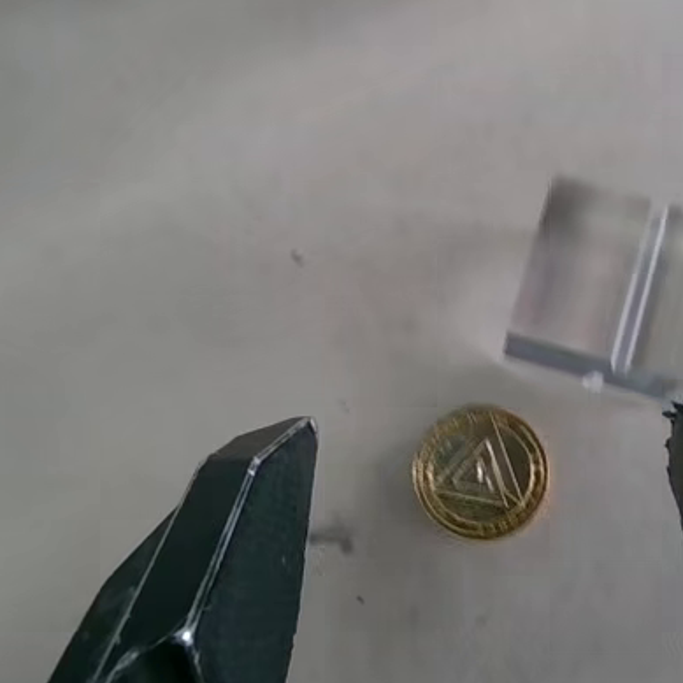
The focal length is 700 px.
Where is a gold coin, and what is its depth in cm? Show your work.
Location: (481, 471)
Opposite edges: (413, 472), (546, 472)
Apparent size = 546 - 413 = 133 px
True size: about 2.3 cm
Distance from the camera = focal length * true size / apparent size = 700 * 2.3 / 133 = 12.1 cm
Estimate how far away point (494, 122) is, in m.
0.13
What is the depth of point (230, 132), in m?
0.14
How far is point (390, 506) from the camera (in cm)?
11.7
